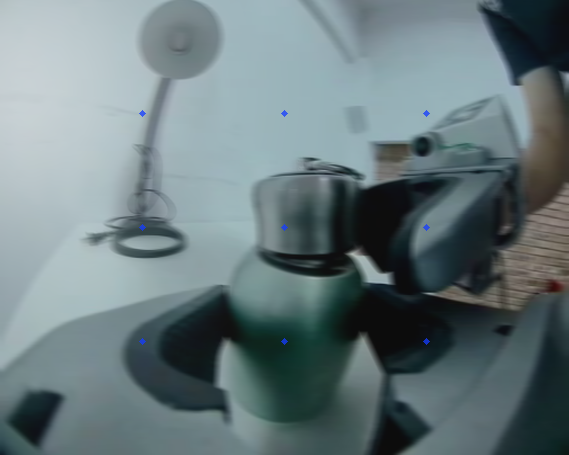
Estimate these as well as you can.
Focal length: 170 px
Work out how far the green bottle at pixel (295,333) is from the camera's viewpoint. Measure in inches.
Its depth is about 3.0 inches.

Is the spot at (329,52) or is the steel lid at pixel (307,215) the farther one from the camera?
The spot at (329,52) lies farther out.

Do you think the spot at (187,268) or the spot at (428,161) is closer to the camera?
Should be the spot at (428,161).

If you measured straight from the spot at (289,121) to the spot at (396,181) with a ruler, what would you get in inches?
Looks like 30.0 inches.

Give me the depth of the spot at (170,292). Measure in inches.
Roughly 7.3 inches from the viewpoint.

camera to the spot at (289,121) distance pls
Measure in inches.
28.3 inches from the camera.

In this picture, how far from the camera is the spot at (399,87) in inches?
It's about 37.6 inches away.

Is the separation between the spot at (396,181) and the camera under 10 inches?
yes

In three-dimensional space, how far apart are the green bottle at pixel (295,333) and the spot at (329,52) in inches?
Around 60.7 inches, point to point.

